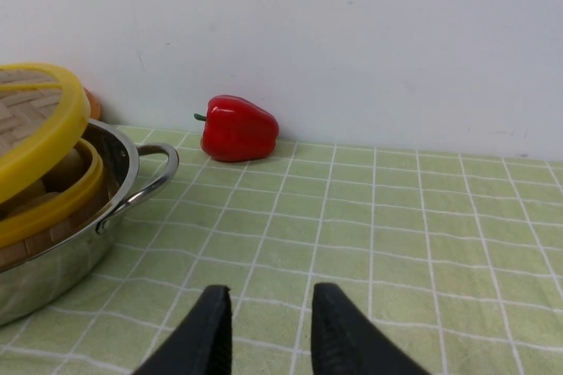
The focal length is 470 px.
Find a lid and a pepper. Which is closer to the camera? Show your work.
Lid: at (2, 115), depth ≈ 33.2 cm
Pepper: at (241, 130), depth ≈ 52.9 cm
Comparison: 33.2 < 52.9
Answer: lid
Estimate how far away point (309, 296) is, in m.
0.369
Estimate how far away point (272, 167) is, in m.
0.547
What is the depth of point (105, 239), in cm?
37.7
